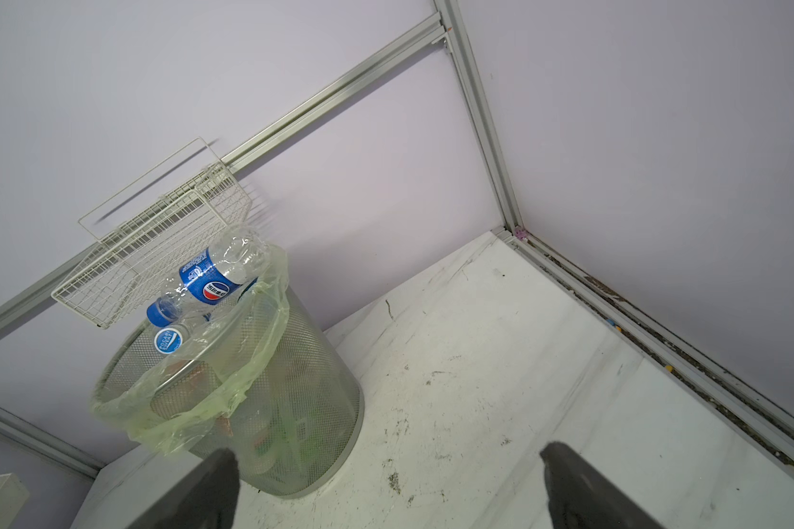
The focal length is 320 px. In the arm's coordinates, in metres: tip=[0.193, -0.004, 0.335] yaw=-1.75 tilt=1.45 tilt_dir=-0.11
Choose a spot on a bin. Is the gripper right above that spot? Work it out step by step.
Bin: at (295, 412)
Where the gripper would land: below the image
Error right in the image ~ -0.239 m
Error up in the image ~ 0.205 m
Image right, in the arm's axes = (cos(yaw), sin(yaw)) = (cos(-1.75), sin(-1.75)) = (-0.178, -0.984)
Image up, in the arm's axes = (-sin(yaw), cos(yaw)) = (0.984, -0.178)
Move = error right * image right + error up * image up = -0.239 * (-0.178, -0.984) + 0.205 * (0.984, -0.178) = (0.244, 0.199) m
New position = tip + move = (0.193, -0.004) + (0.244, 0.199) = (0.437, 0.195) m
Distance to move = sqrt(0.244**2 + 0.199**2) = 0.315 m
Lined up (within 0.02 m)? 0.315 >= 0.02, so no
